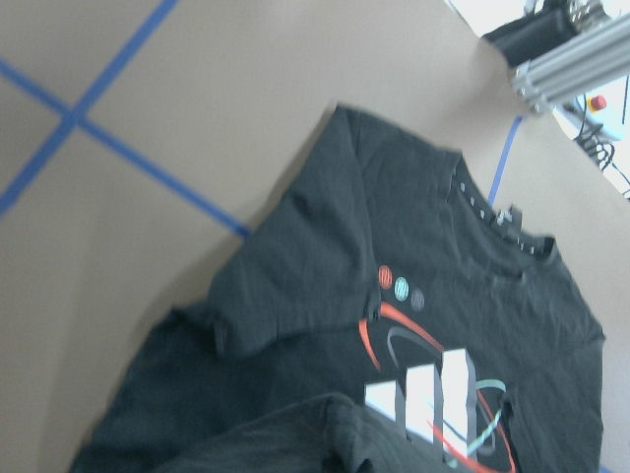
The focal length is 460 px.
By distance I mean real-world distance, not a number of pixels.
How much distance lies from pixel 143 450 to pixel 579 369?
1.679 ft

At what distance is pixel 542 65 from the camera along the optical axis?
57.2cm

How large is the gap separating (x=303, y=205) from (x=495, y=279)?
0.269 meters

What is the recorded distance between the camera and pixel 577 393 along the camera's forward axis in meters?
0.553

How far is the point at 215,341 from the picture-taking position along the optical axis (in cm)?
35.8

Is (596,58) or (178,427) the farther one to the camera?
(596,58)

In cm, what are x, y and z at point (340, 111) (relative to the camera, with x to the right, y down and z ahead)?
(2.4, -12.4, 44.5)

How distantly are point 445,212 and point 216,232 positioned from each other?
0.867 ft

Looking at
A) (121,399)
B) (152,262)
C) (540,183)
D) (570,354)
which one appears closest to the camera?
(121,399)

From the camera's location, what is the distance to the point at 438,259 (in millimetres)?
497

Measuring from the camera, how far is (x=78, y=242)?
32.2 centimetres

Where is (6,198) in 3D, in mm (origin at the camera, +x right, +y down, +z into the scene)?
(-206, -27, 305)

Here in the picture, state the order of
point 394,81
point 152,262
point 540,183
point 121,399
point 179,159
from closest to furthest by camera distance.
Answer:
point 121,399 → point 152,262 → point 179,159 → point 394,81 → point 540,183

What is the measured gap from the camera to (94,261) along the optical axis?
0.326 meters

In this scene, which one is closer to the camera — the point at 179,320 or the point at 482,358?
the point at 179,320

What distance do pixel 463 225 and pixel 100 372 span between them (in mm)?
392

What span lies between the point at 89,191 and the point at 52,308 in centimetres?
8.6

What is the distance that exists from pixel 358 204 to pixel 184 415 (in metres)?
0.239

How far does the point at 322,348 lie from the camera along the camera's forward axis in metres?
0.408

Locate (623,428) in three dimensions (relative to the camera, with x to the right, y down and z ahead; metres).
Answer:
(0.421, 0.258, 0.622)

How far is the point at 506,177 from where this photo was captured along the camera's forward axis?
1.899ft

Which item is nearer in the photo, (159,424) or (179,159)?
(159,424)

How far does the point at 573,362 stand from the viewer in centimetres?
56.7
